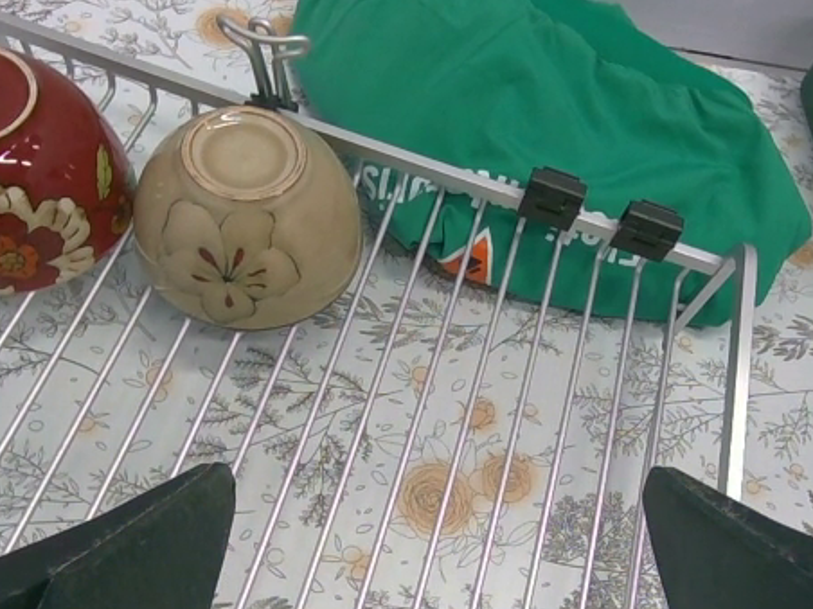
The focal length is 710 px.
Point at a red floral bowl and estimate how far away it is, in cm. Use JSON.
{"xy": [9, 184], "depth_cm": 28.6}
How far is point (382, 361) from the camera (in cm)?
38.7
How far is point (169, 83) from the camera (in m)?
0.361
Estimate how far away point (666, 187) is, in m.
0.414
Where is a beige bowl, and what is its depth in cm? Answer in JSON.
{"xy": [249, 221], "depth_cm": 29.9}
